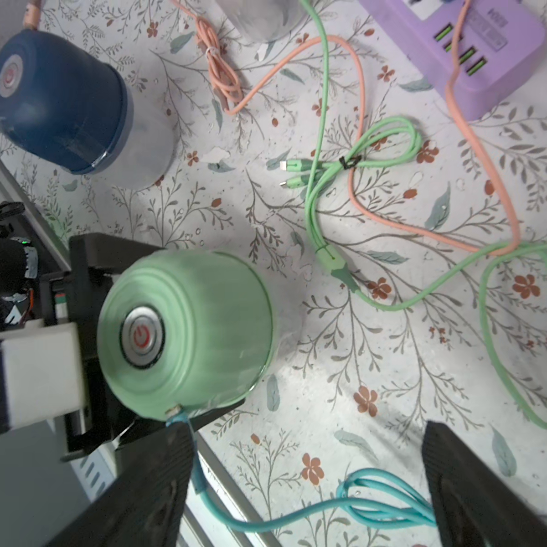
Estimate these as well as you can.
If the box drawn around the light green grinder is expanded until it covers the purple power strip too, which vertical edge of the box stays where it was, the left or right one?

left

Is pulling the light green grinder to the right in the photo a way to move it away from the purple power strip?

no

